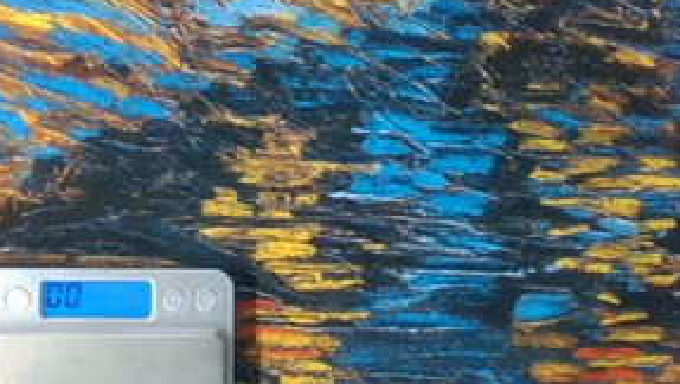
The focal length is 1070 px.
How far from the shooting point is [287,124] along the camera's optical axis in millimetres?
424

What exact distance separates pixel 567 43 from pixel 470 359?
5.16 inches

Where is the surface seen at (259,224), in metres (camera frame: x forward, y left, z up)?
(0.423, 0.032, -0.013)

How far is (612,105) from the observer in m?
0.428

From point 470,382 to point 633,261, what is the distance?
0.081 metres

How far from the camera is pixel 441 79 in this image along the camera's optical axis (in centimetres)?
42.6

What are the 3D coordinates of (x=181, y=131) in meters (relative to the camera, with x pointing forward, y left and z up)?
(0.422, 0.063, 0.024)

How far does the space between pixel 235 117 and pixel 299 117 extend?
2.5cm

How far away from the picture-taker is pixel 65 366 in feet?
1.338

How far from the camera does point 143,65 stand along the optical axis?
0.422 metres

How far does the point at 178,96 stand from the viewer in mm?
422

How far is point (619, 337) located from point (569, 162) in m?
0.072

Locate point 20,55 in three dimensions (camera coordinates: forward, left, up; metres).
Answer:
(0.420, 0.126, 0.054)

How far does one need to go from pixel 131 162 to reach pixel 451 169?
12.7 centimetres

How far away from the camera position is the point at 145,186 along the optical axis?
1.384ft

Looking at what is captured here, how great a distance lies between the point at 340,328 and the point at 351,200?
0.051m

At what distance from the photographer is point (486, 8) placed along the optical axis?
0.427 metres

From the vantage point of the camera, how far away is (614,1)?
42.9 centimetres
